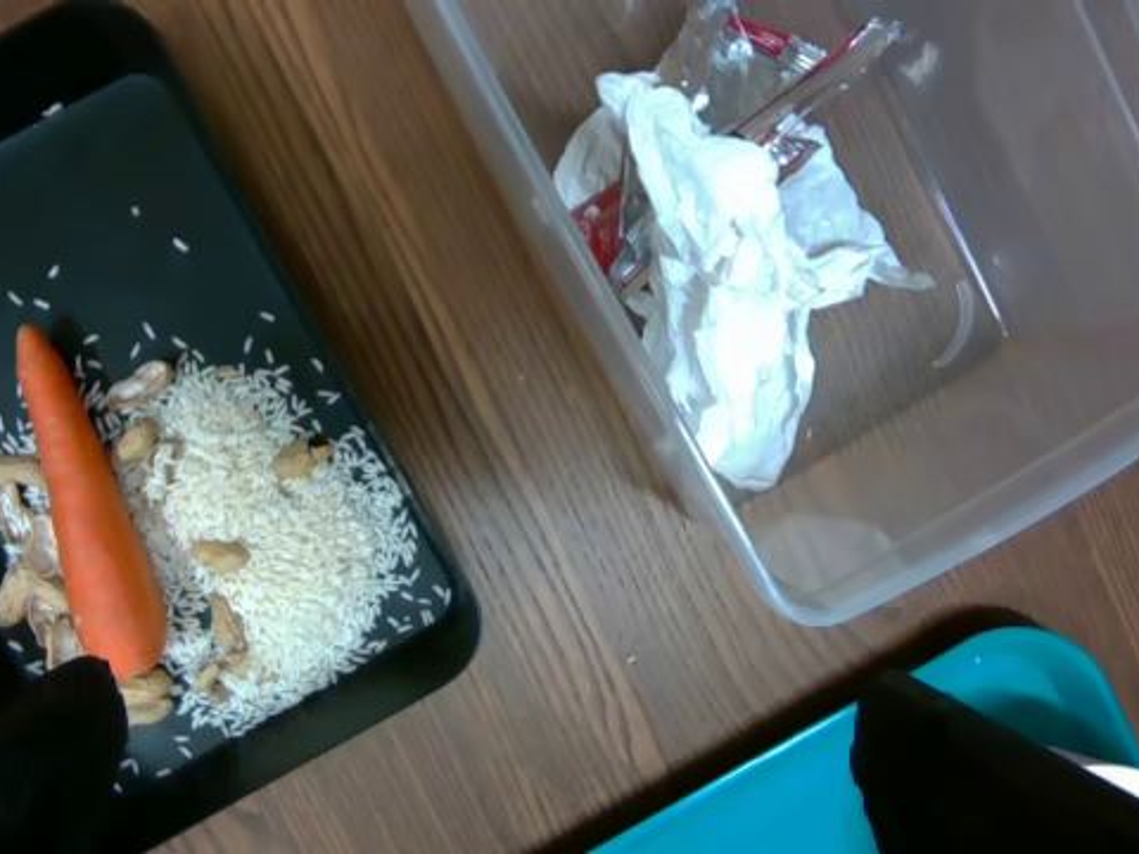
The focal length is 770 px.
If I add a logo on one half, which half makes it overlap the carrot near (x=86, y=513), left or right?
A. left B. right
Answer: A
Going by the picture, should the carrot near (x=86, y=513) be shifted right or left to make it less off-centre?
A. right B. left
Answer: A
